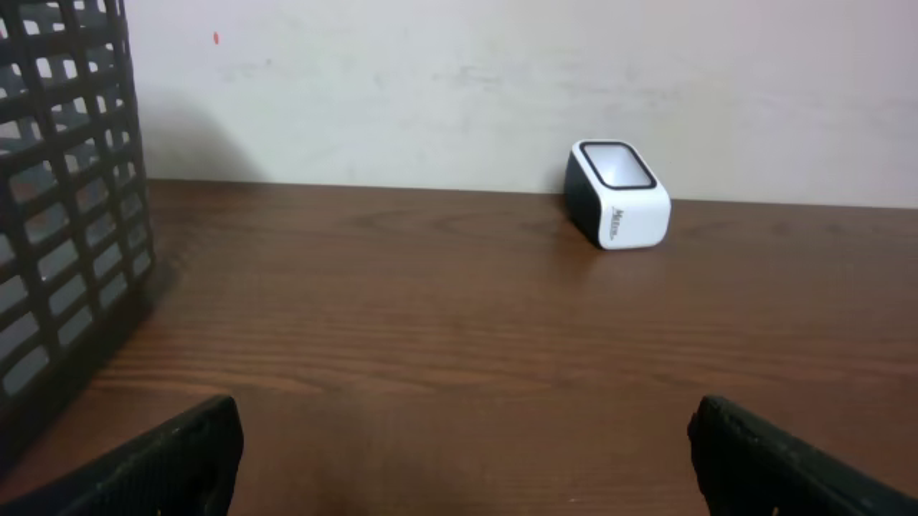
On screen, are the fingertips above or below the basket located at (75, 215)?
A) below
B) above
A
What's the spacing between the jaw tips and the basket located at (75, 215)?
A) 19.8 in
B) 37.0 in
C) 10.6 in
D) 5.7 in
C
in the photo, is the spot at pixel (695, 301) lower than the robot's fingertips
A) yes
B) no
B
